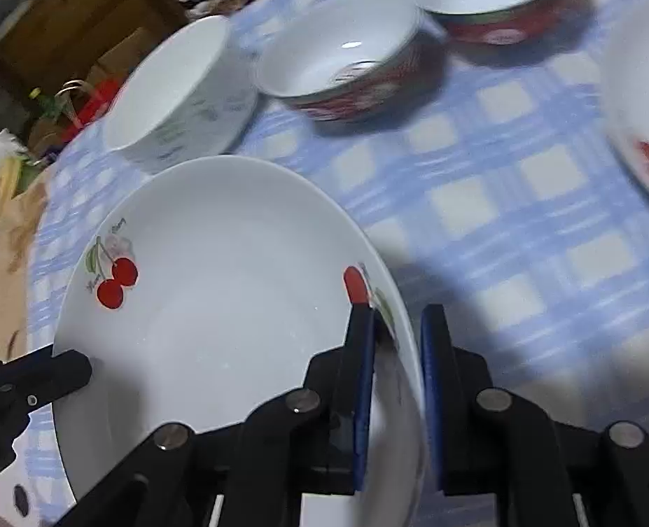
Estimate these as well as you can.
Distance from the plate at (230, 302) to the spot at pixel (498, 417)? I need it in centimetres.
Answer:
I'd say 12.9 cm.
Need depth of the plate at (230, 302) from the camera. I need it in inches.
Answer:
Roughly 7.1 in.
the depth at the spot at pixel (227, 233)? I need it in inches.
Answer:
I'd estimate 7.0 in.
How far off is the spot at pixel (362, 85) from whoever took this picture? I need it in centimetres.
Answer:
The depth is 22.4 cm.
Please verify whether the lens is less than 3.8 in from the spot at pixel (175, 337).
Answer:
No
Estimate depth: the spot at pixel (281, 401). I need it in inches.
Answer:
I'd estimate 3.3 in.
